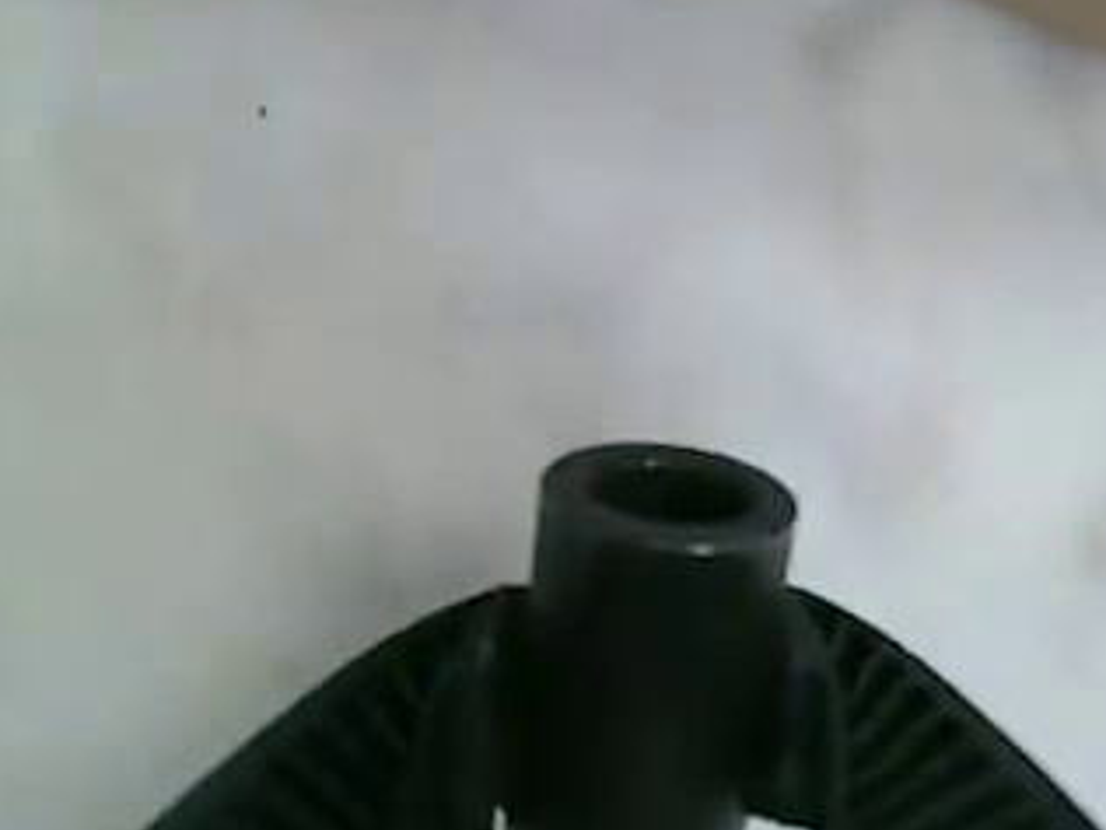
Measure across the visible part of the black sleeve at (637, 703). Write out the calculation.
Physical size ≈ 2.1 cm
Edge pixels: (509, 691), (787, 719)
Size in the image = √((787 − 509)² + (719 − 691)²) = 279 px
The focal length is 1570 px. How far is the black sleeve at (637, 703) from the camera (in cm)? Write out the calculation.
Depth = focal length × physical size / size in the image = 1570 × 2.1 / 279 = 11.8 cm
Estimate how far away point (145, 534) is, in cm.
14.4
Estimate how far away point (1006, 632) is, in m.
0.14
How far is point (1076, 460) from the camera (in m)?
0.14
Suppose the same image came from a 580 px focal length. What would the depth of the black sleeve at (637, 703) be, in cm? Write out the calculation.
Depth = focal length × physical size / size in the image = 580 × 2.1 / 279 = 4.4 cm
